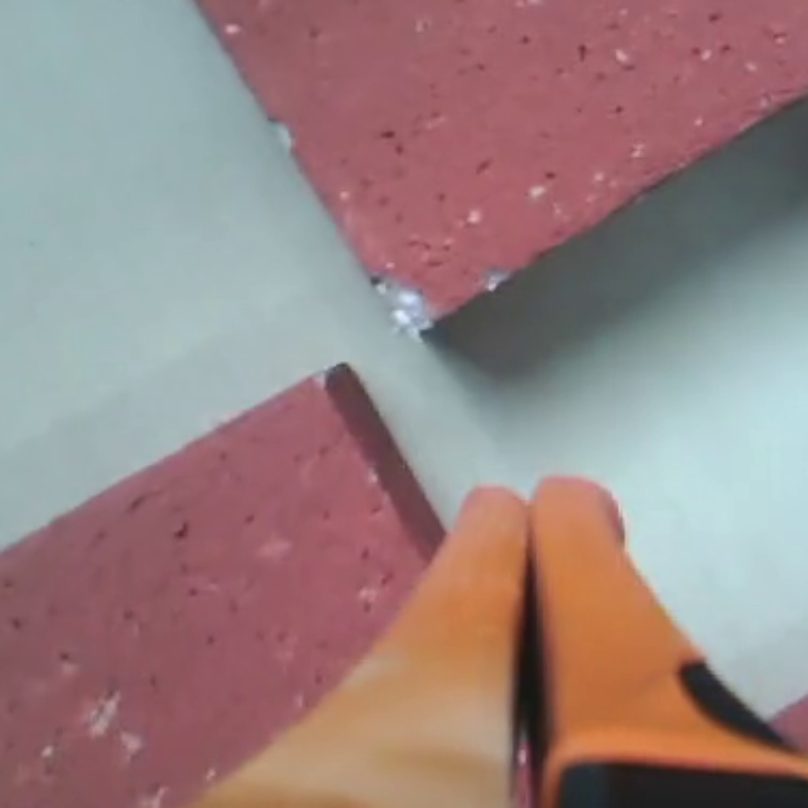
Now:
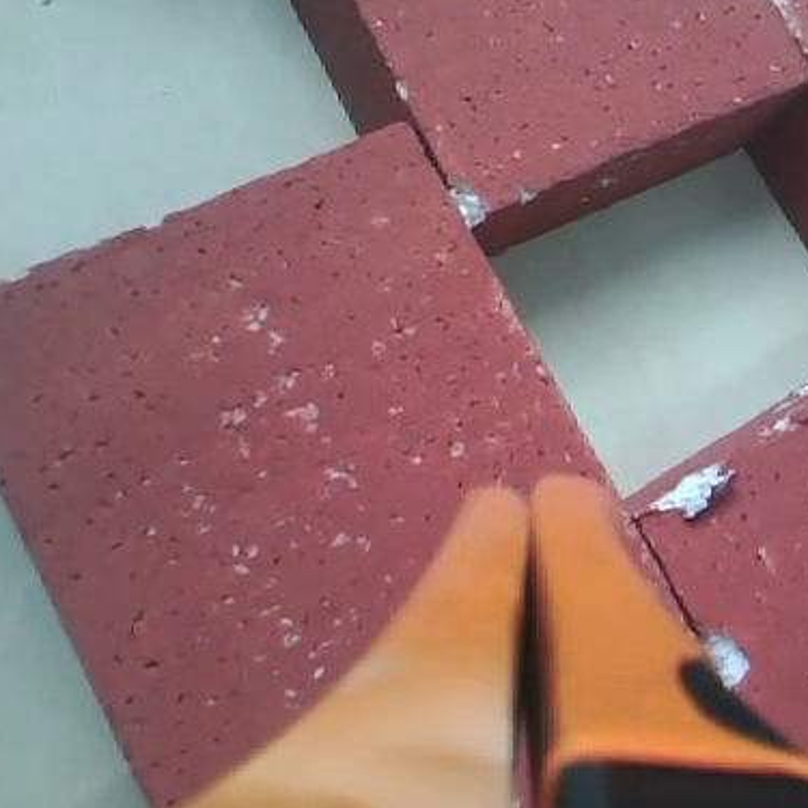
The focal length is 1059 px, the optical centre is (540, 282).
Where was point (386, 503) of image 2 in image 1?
out of view
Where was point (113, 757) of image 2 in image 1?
out of view
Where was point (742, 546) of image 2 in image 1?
out of view
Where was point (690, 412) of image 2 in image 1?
[790, 639]
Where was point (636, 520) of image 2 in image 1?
out of view
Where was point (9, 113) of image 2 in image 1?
out of view
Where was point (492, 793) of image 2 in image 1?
on the gripper
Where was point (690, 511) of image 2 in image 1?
out of view
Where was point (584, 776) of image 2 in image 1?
on the gripper
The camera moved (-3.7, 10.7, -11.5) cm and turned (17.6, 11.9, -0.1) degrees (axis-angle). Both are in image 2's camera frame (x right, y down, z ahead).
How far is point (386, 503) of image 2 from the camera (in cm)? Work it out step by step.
In image 1: out of view, so can't triangulate
Depth ≈ 23.8 cm
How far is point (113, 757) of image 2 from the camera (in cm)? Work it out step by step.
In image 1: out of view, so can't triangulate
Depth ≈ 24.8 cm
